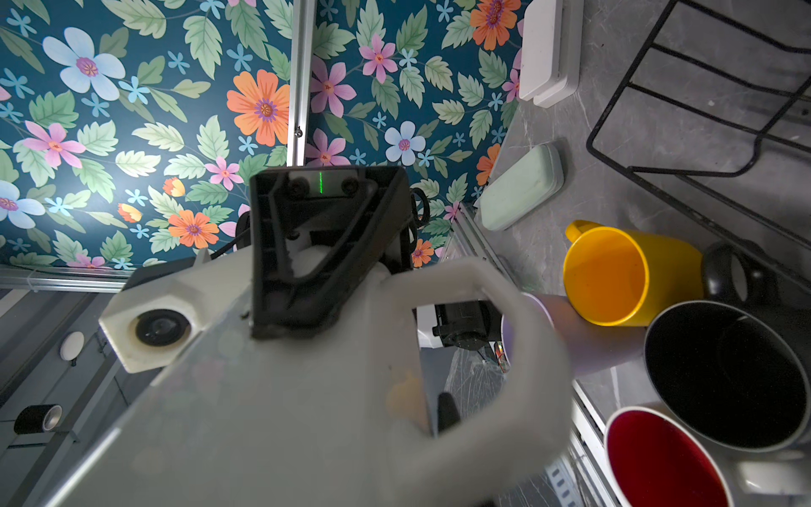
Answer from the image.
How far does the camera sit from the white ceramic mug at <668, 469>? Answer: About 24.5 centimeters.
Depth estimate for the pale green case, please. Answer: About 43.1 centimeters.
Report the longest visible dimension of the pale green case. Answer: About 16.4 centimeters.
